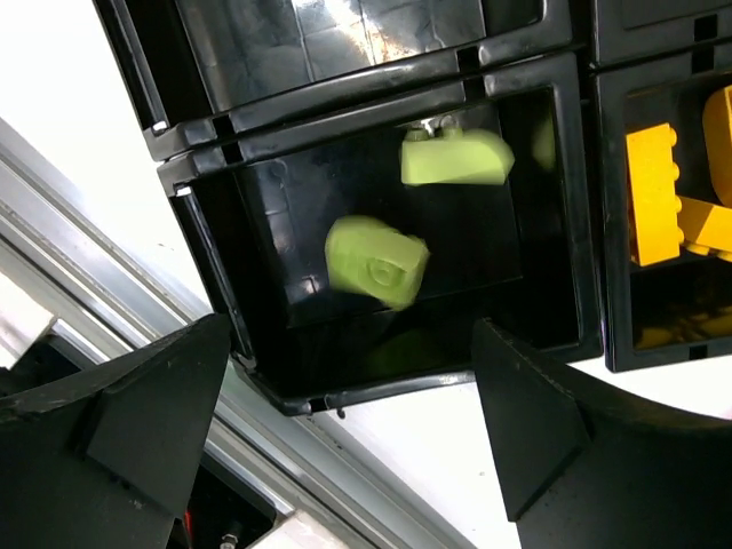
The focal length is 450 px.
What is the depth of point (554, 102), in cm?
15.4
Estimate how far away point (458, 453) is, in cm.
29.9
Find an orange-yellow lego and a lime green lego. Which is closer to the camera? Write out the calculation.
Orange-yellow lego: at (654, 172), depth: about 20.1 cm
Lime green lego: at (378, 262), depth: about 22.7 cm
Comparison: 20.1 < 22.7
Closer: orange-yellow lego
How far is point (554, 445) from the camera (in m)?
0.085
